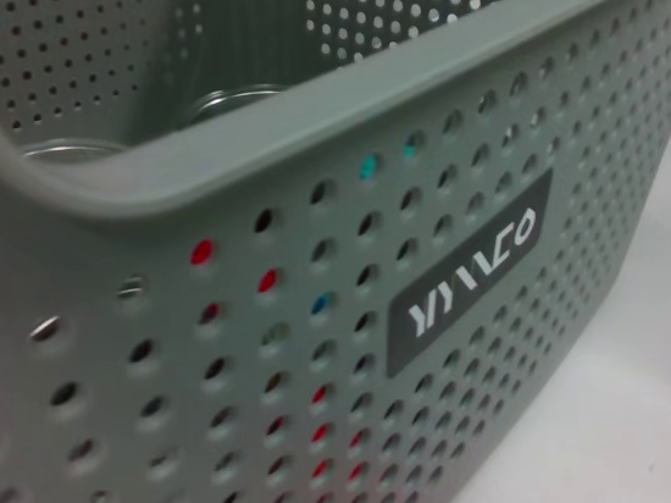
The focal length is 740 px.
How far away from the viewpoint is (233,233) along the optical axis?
95 millimetres

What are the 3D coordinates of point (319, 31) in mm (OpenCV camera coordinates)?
(-8, -113, 382)

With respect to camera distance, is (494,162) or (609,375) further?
(609,375)

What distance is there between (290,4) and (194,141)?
0.319 m

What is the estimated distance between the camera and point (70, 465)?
9.2 centimetres

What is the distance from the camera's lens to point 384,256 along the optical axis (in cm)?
12.4

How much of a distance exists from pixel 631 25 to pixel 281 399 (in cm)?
11.6

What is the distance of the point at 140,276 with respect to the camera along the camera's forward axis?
87mm

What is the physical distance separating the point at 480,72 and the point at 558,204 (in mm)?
65

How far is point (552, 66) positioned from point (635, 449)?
0.152 m

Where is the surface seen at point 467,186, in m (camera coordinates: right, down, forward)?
(0.024, -0.012, 0.135)

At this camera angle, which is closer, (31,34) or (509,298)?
(509,298)

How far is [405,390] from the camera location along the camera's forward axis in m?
0.151

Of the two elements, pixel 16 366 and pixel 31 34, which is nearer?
pixel 16 366

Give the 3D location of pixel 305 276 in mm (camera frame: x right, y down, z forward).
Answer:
(-4, 4, 110)

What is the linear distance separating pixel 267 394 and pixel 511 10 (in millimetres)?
71

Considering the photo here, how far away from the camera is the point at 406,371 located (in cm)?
14.8

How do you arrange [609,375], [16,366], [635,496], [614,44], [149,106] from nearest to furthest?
[16,366] < [614,44] < [635,496] < [609,375] < [149,106]

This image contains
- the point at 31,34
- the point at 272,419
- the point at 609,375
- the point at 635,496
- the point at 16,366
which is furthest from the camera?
the point at 31,34

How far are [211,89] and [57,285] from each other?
0.332 metres

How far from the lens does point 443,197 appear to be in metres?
0.130

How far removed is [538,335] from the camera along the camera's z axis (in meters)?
0.209

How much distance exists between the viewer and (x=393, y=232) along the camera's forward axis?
123 mm
